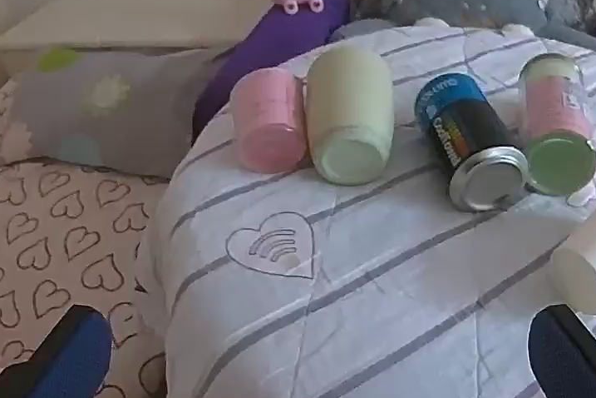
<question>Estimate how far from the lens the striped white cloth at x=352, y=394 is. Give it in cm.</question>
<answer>27.5 cm</answer>
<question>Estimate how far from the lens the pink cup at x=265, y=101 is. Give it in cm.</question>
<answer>42.3 cm</answer>
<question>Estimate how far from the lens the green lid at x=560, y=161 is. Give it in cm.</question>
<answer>37.7 cm</answer>
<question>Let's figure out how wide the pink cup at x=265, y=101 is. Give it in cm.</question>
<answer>5.8 cm</answer>
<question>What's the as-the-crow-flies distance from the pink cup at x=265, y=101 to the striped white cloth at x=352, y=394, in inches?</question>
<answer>9.6 in</answer>
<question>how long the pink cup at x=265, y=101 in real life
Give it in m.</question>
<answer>0.090 m</answer>
